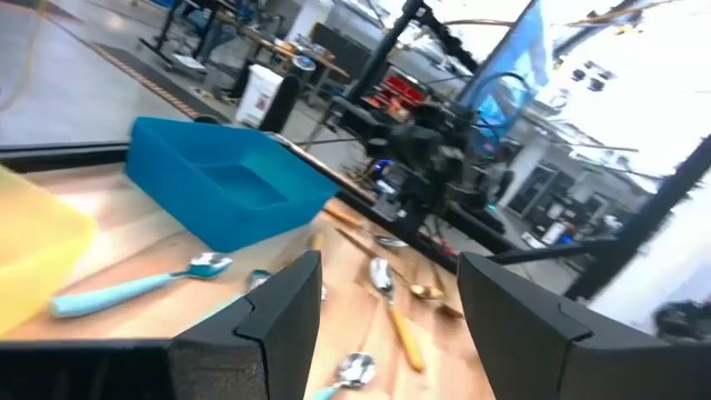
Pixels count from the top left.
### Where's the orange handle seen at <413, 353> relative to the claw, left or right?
right

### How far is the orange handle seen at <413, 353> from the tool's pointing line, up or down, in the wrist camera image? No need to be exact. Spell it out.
down by twenty-five centimetres

